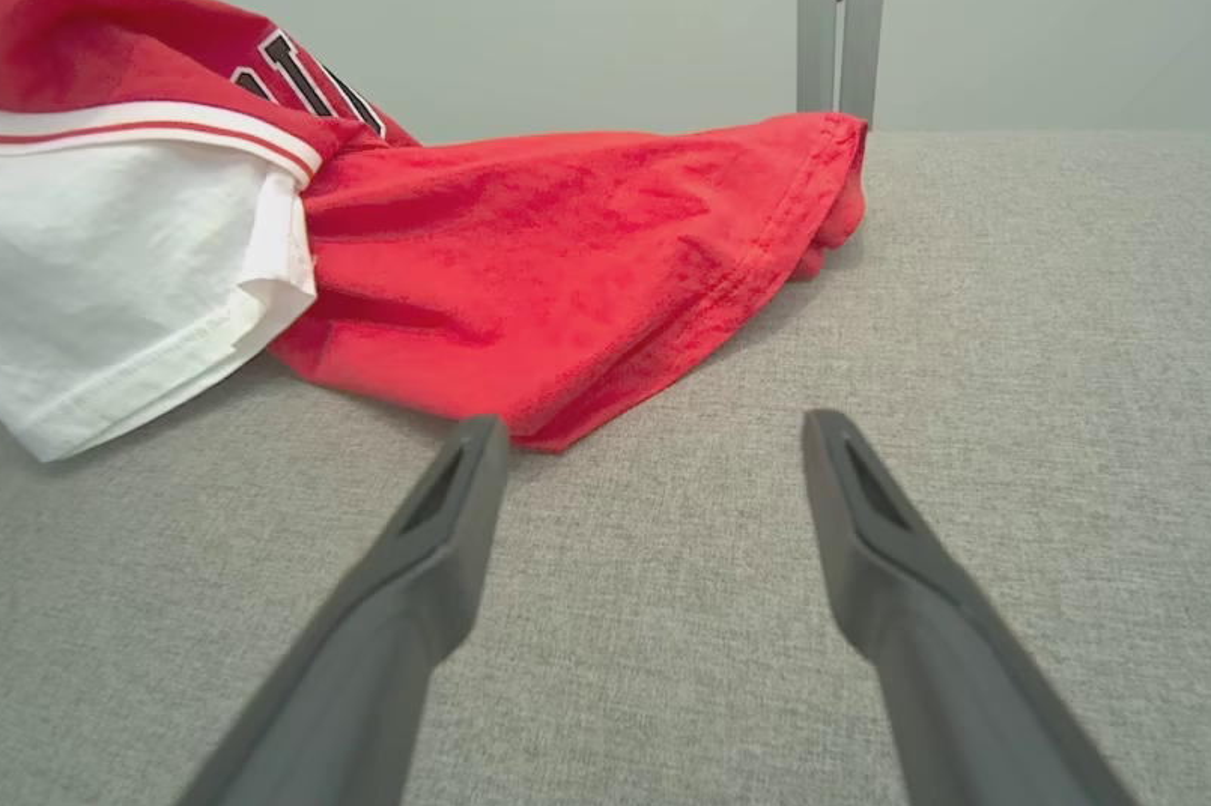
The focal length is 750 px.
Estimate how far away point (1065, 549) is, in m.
0.192
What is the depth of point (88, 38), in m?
0.250
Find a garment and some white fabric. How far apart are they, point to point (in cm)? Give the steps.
Garment: at (75, 127), depth ≈ 24.8 cm
White fabric: at (103, 262), depth ≈ 25.1 cm
Offset in the image plane ≈ 4.7 cm
Depth offset = 25.1 - 24.8 = 0.3 cm
Distance = √(offset in the image plane² + depth offset²) = √(4.7² + 0.3²) = 4.7 cm
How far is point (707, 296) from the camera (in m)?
0.258
